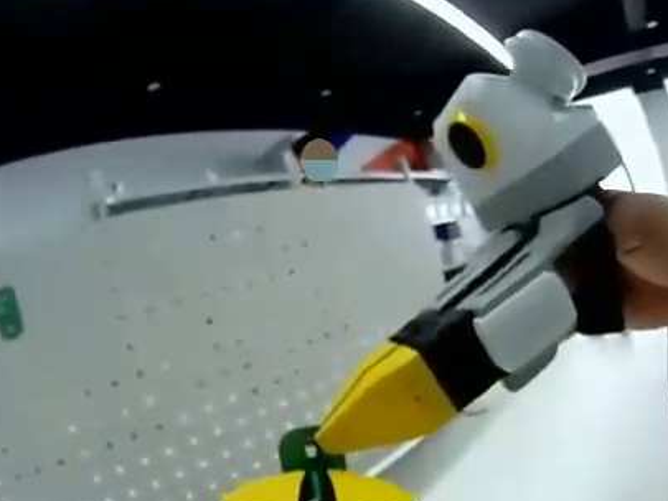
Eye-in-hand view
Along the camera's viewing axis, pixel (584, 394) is 40.2 centimetres out.
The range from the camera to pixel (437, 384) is 9.8 centimetres.
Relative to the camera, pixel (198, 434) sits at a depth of 27.3 centimetres.
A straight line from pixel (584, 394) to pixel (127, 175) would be 303.0 centimetres long.
